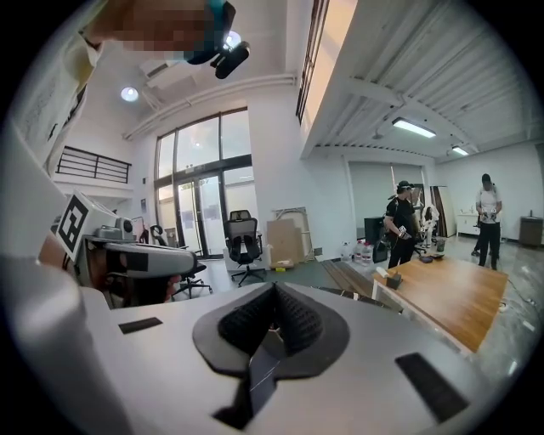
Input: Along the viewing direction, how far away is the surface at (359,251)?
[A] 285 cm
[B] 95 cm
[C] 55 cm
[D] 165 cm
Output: [A]
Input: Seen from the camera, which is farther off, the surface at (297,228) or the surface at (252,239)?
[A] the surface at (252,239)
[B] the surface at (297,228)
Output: [B]
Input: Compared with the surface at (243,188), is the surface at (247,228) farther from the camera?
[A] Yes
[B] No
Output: [B]
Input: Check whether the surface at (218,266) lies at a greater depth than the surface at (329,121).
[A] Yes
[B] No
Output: [A]
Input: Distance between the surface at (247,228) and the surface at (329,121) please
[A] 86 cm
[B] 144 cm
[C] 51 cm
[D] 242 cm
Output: [D]
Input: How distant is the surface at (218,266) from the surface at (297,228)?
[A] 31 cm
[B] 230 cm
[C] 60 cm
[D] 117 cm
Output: [B]
